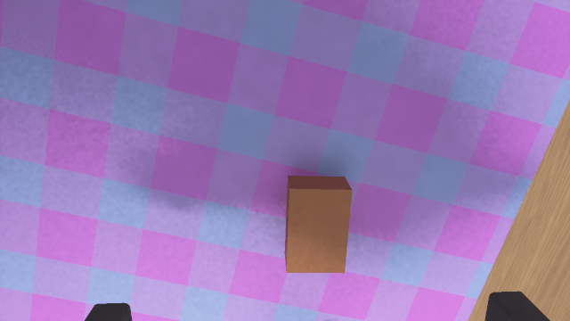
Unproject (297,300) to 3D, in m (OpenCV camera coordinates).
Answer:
(0.006, 0.066, 0.183)

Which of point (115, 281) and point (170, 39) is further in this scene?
point (115, 281)

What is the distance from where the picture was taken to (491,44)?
15.3 cm

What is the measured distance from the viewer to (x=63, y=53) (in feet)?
0.48

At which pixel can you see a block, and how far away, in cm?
(317, 224), 15.5 cm

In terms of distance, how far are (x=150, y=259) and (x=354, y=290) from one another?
0.313 feet

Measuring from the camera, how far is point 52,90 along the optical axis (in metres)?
0.15

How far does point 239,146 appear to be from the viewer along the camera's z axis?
0.16 metres

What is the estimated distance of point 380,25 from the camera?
149 millimetres

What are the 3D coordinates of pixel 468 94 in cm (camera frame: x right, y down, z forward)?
(7.5, -2.7, 15.9)

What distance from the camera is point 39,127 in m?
0.15

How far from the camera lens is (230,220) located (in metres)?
0.17

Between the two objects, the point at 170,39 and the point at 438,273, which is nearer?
the point at 170,39

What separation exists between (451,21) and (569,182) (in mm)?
1311

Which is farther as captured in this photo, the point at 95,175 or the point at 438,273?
the point at 438,273

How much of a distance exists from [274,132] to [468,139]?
82 mm

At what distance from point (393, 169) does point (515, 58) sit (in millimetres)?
65

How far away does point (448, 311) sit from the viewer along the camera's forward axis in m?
0.19
